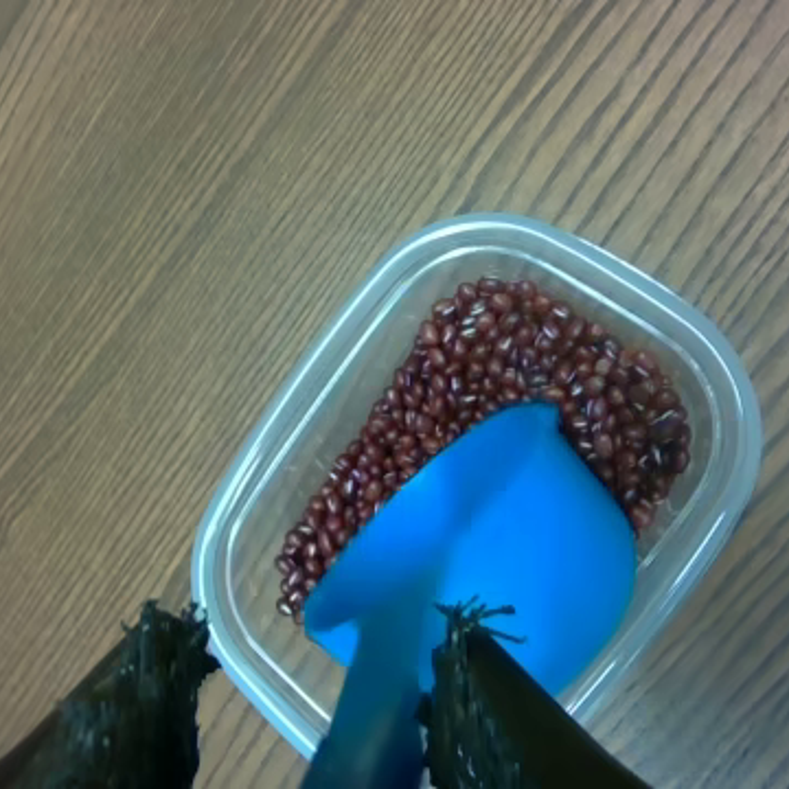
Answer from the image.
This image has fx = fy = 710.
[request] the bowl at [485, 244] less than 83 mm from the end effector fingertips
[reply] Nope
